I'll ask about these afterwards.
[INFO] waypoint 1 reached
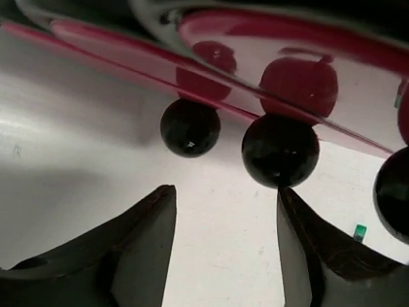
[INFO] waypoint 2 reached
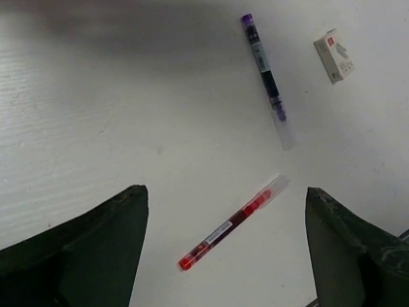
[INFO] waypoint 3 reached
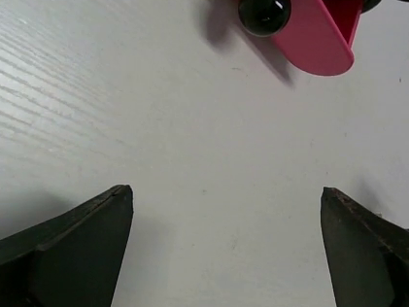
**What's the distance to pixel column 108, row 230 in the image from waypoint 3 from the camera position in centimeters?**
Estimated at 12.7 cm.

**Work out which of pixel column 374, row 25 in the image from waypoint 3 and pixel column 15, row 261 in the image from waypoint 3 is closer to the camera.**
Pixel column 15, row 261 in the image from waypoint 3, it seems.

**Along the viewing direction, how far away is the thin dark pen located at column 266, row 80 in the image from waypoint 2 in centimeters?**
38.2 cm, roughly.

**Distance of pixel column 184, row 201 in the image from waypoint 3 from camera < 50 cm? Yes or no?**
yes

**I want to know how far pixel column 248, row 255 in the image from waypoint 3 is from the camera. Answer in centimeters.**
26.9 cm or so.

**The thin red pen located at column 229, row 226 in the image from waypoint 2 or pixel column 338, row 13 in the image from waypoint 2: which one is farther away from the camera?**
Pixel column 338, row 13 in the image from waypoint 2, I'd say.

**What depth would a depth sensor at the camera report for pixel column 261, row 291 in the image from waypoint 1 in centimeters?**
The depth is 32.1 cm.

